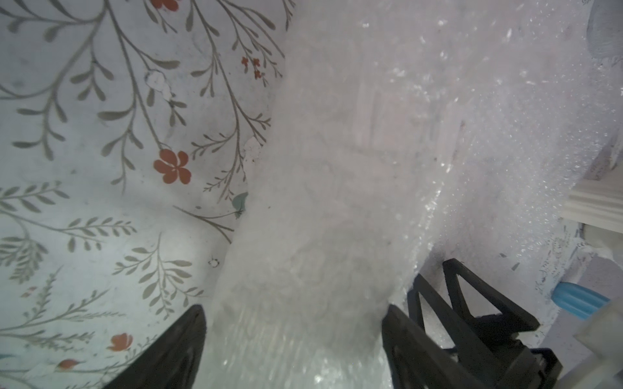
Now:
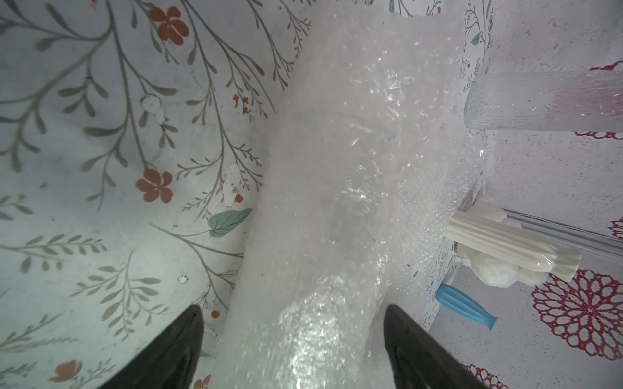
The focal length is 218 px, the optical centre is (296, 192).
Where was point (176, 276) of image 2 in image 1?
[206, 259]
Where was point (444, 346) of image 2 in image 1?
[571, 366]
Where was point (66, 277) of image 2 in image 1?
[105, 257]
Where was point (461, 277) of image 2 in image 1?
[595, 274]
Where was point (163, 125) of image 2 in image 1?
[170, 102]
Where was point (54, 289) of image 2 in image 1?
[98, 267]
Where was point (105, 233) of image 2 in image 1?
[133, 215]
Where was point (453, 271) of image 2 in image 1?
[581, 265]
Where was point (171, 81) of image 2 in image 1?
[172, 52]
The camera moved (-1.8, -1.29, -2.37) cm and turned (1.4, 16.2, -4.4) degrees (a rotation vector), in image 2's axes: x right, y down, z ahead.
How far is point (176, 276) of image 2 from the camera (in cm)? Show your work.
In image 1: (206, 259)
Lens distortion: small
Without the rotation = (206, 259) rotated by (-1.4, -16.2, 4.4) degrees = (114, 267)
Disparity in x = 114 - 176 = -62 px
Pixels from centre = 114 - 296 = -182 px
Depth = (focal length * move right - pixels from centre * move ahead) / disparity = (218 * (-1.8) - (-182) * (-2.37)) / (-62) = (-392.4 - 431.34) / (-62) = -823.74 / (-62) = 13.3 cm
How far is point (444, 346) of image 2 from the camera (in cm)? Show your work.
In image 1: (571, 366)
Lens distortion: small, but non-square pixels can throw off triangulation
Depth: about 70.7 cm
